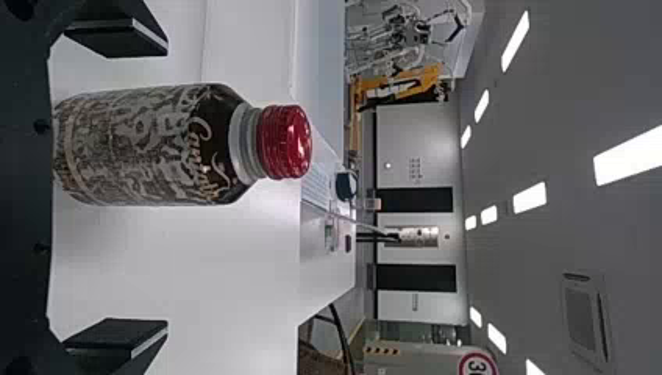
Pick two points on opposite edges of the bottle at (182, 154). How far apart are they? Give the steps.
Actual span ≈ 5.9 cm
Edges: (180, 85), (184, 204)
Span in pixels = √((184 − 180)² + (204 − 85)²) = 119 px
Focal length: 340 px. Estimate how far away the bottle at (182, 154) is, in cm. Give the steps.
Distance from the camera = focal length × actual span / span in pixels = 340 × 5.9 / 119 = 16.9 cm
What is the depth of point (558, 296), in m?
3.781
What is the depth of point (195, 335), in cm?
29.7
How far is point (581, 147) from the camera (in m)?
3.382
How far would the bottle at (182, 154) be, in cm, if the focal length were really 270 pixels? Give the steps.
Distance from the camera = focal length × actual span / span in pixels = 270 × 5.9 / 119 = 13.4 cm
